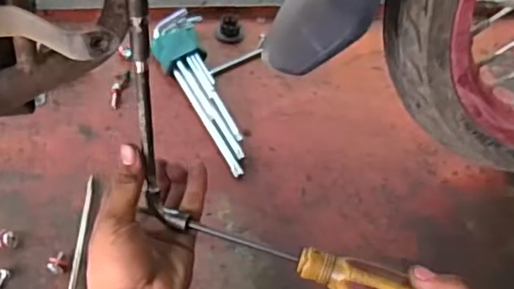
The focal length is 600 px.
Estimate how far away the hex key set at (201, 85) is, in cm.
65.0
